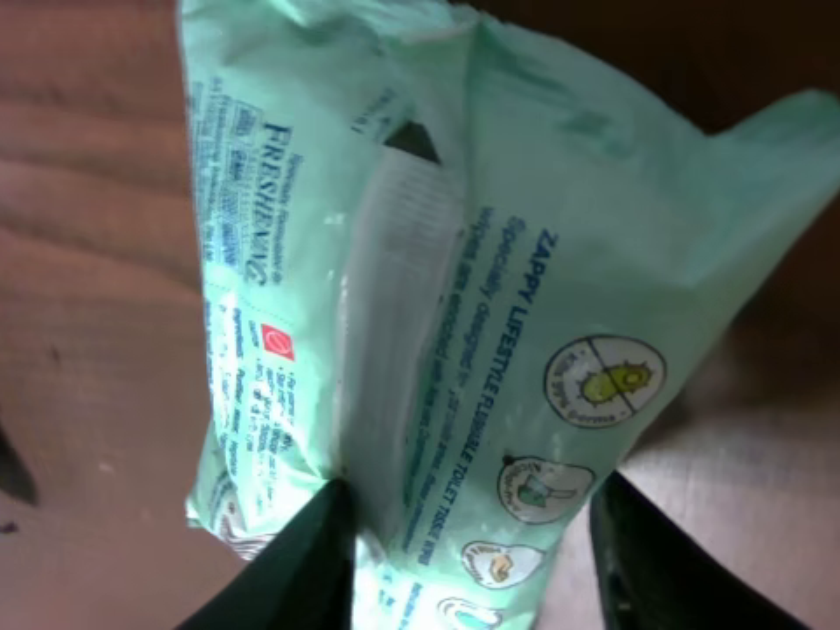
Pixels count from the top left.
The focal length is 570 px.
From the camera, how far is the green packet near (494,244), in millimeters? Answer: around 65 mm
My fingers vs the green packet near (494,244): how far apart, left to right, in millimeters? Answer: 5 mm right
